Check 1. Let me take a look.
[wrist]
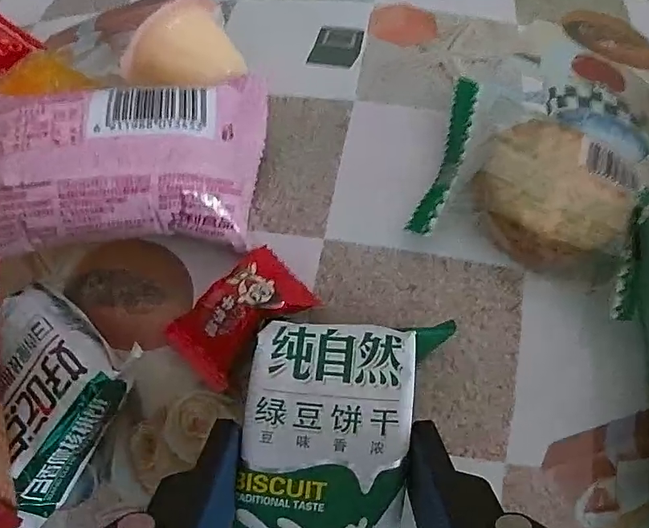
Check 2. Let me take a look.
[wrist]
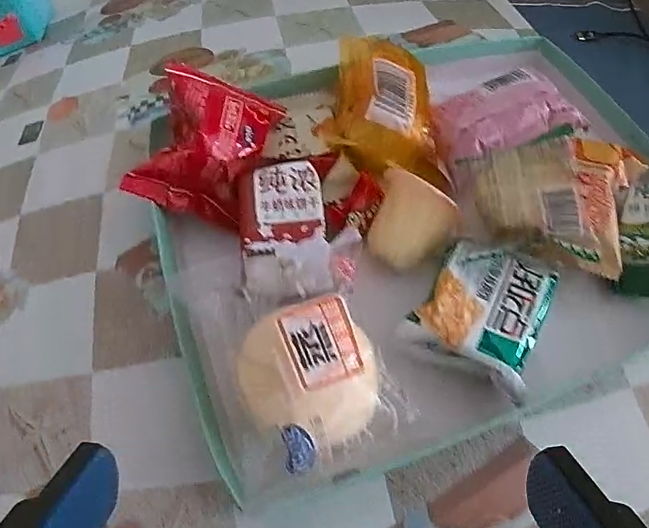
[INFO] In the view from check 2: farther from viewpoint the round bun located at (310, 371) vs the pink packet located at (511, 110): pink packet
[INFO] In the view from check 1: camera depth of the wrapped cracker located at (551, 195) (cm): 13.6
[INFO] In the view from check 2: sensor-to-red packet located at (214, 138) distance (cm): 23.5
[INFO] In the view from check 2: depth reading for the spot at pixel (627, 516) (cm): 6.8
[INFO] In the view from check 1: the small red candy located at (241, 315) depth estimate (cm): 13.8
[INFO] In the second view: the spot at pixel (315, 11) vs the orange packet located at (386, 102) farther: spot at pixel (315, 11)
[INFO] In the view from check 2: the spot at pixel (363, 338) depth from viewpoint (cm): 17.7
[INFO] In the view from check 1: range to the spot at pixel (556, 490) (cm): 12.2
